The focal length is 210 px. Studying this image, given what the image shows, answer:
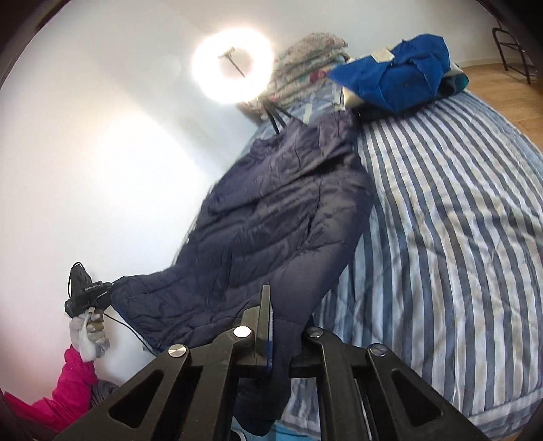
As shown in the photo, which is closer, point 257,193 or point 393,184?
point 393,184

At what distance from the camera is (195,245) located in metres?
0.55

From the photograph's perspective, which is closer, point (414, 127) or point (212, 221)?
point (414, 127)

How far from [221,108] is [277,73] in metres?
0.40

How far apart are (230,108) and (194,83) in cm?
29.1

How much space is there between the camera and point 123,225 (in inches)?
23.30

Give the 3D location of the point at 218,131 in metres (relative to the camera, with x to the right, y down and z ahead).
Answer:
(-0.294, -0.561, 1.011)

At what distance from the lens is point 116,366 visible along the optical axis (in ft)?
1.45

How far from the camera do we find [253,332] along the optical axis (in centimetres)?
7.9

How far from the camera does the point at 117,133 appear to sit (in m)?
0.59

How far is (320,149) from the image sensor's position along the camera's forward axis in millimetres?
380

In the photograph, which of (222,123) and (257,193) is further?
(222,123)

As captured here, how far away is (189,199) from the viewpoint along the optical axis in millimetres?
824

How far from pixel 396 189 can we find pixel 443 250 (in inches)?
4.58

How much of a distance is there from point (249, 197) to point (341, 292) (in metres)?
0.33

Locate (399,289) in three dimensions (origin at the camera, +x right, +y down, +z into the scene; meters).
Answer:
(0.127, 0.055, 0.175)

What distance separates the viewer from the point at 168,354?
6.2cm

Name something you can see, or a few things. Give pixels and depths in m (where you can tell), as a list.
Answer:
- bright blue garment (400, 78): 0.264 m
- glowing ring light (231, 65)
- jacket (272, 210): 0.371 m
